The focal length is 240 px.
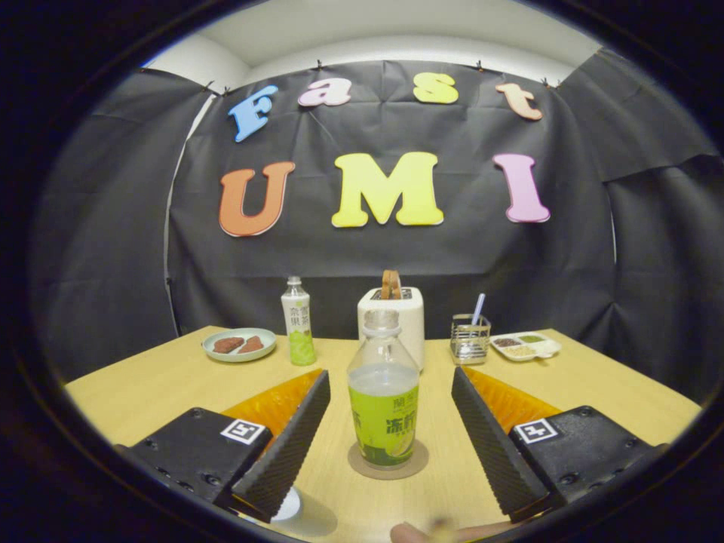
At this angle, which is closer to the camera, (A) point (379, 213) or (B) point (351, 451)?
(B) point (351, 451)

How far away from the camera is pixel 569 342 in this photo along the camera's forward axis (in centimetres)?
43.5

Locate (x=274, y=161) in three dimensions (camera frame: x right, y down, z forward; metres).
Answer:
(-0.332, -0.452, 0.756)

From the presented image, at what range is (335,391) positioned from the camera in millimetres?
391

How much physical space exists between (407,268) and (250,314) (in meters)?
0.554

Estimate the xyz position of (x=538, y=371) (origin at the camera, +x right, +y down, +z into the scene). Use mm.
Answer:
(341, 230, 346)

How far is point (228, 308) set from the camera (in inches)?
30.40

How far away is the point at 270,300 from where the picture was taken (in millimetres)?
752

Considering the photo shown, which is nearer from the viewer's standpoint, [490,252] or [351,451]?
[351,451]

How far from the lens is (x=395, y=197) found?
70.8cm

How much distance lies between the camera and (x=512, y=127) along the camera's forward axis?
638 mm

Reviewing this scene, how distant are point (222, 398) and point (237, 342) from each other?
28.2 cm

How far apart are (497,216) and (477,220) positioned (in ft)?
0.241

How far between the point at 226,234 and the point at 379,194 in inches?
22.07

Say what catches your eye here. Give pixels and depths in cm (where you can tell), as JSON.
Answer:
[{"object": "round coaster", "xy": [388, 472]}, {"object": "juice bottle", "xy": [384, 391], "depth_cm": 16.6}, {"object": "white cup", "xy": [286, 505]}, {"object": "wooden table", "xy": [153, 391]}]

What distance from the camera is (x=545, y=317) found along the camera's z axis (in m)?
0.628

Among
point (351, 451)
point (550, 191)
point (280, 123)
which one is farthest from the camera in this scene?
point (280, 123)

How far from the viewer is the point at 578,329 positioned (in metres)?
0.579
